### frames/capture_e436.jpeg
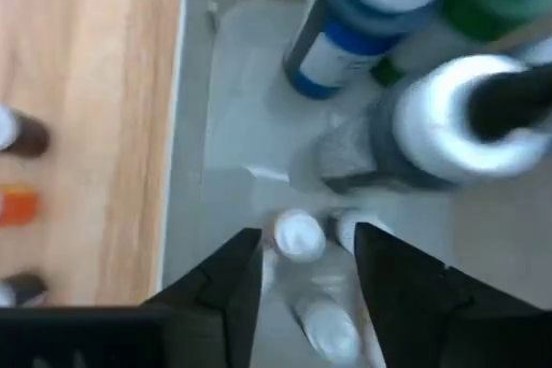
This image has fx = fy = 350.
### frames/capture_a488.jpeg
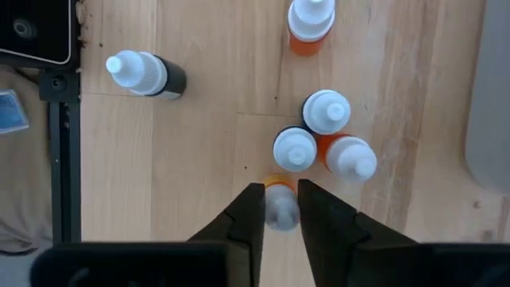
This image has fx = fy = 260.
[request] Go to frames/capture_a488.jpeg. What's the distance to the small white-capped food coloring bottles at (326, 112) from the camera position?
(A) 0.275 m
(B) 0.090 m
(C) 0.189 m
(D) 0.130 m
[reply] (B) 0.090 m
